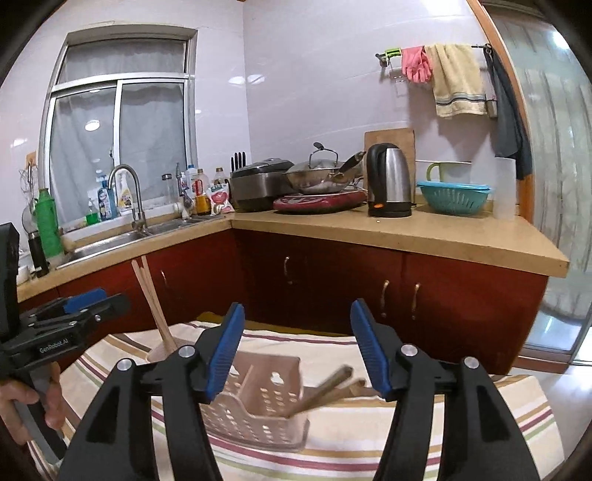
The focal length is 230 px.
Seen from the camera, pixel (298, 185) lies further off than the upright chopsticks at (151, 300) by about 26.1in.
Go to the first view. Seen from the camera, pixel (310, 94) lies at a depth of 44.4in.
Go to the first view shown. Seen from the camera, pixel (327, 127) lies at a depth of 44.7in.
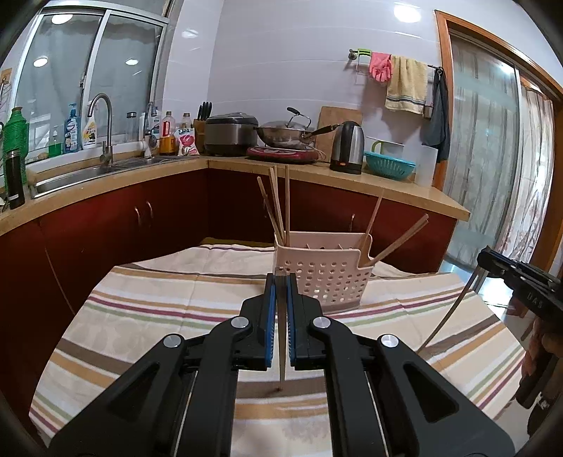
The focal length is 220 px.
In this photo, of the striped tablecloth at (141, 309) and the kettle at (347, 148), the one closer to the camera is the striped tablecloth.
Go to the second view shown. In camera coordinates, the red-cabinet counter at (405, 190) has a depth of 28.3in.
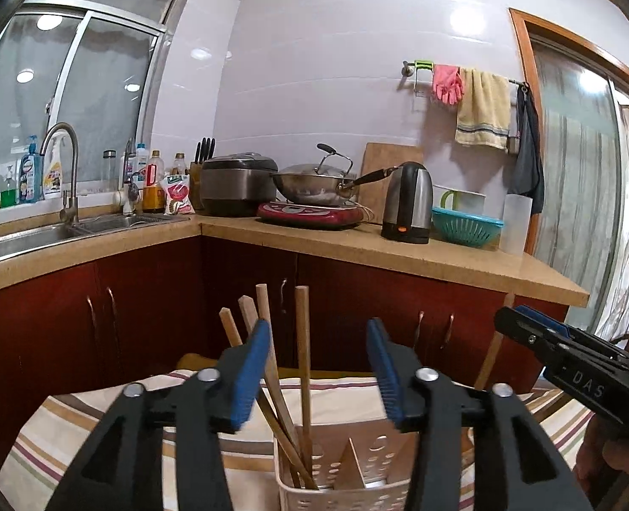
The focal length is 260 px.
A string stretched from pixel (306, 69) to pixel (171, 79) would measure 28.9in.
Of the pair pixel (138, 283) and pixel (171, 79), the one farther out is pixel (171, 79).
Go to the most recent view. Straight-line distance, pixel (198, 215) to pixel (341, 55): 40.5in.
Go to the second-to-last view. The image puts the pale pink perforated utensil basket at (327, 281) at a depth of 14.1in.
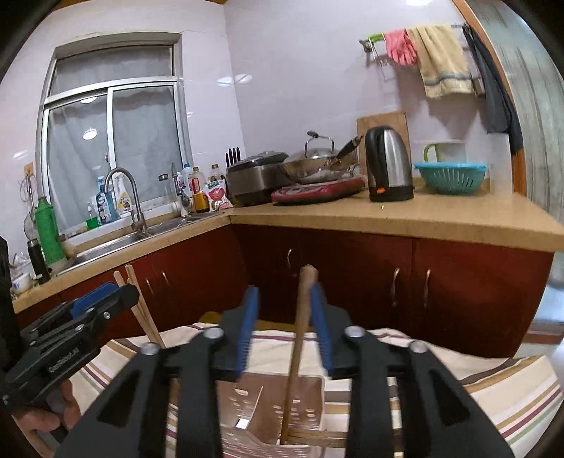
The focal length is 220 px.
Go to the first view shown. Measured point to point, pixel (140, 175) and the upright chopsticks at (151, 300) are 55.6in apart.
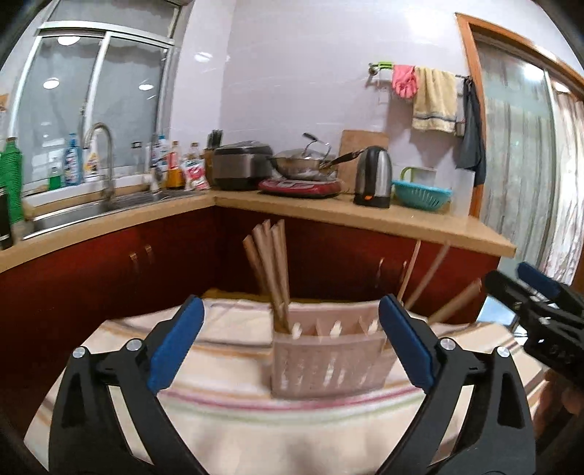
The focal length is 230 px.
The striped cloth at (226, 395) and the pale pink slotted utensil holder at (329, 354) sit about 7.2in from each other.
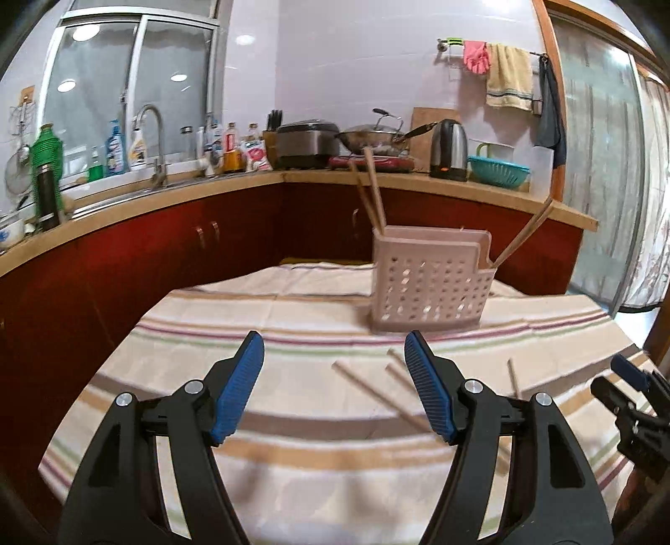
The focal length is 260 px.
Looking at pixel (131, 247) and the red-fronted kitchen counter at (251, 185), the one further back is the red-fronted kitchen counter at (251, 185).
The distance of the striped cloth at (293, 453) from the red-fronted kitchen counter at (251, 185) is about 33.0in.
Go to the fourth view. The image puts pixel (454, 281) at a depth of 14.2in.
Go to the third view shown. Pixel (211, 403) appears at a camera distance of 2.5in.
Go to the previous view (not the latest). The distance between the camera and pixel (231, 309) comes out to 20.1in.
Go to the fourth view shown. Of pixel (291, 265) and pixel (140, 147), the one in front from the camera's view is pixel (291, 265).
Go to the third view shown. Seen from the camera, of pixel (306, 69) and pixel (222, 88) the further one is pixel (222, 88).
